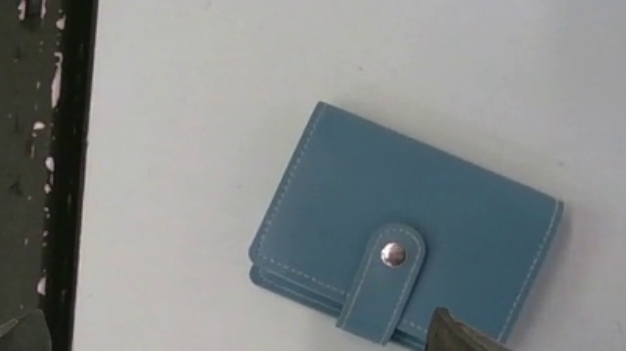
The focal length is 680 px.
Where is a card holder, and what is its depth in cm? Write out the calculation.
Pixel: (403, 233)
Edges: (276, 192), (526, 295)
Size in pixels = √((526 - 276)² + (295 - 192)²) = 270 px
Real size ≈ 10.3 cm
Depth = focal length · real size / size in pixels = 680 · 10.3 / 270 = 25.9 cm
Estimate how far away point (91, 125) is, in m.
0.296
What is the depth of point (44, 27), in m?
0.297
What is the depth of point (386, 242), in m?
0.256
